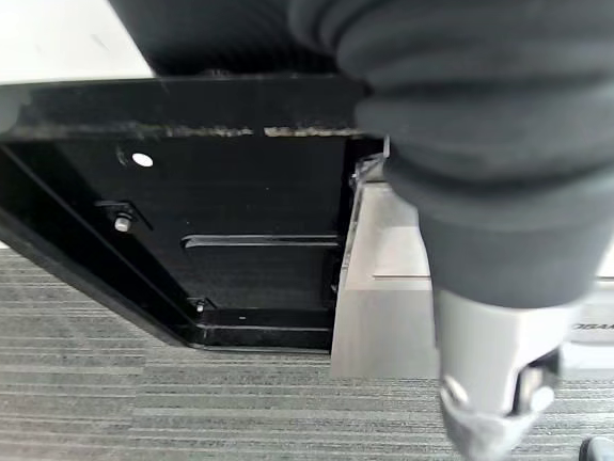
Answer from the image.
Along the camera's viewing axis, the spot at (17, 282) is 705 millimeters out.
The spot at (430, 337) sits 147 millimeters from the camera.
From the camera's viewpoint, the farther of the spot at (257, 381) and the spot at (514, 268) is the spot at (257, 381).
